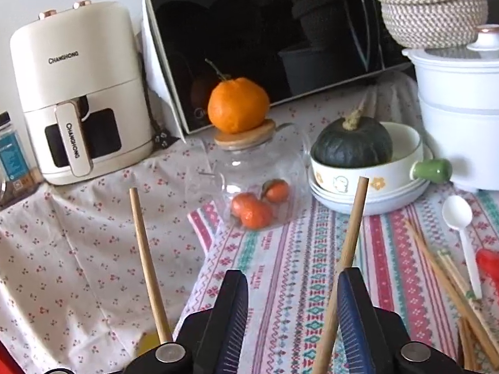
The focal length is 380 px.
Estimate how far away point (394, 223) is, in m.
0.459
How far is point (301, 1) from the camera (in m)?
0.596
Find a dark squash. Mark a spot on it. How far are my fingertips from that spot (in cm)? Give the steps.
Where the fingertips would meet: at (296, 280), depth ~ 12.9 cm
Dark squash: at (356, 142), depth ~ 46.8 cm
Ahead = object depth - fingertip depth = 46.8 - 12.9 = 33.9 cm
Right of the fingertips ~ 7.7 cm
Down from the fingertips ~ -7.8 cm
Total distance = sqrt(ahead**2 + right**2 + down**2) = sqrt(33.9**2 + 7.7**2 + (-7.8)**2) = 35.6 cm
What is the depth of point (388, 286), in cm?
36.5
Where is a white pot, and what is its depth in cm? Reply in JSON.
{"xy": [410, 165], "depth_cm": 45.3}
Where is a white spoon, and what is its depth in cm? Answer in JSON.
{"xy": [456, 207], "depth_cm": 43.4}
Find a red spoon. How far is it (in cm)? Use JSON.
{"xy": [490, 260], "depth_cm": 34.9}
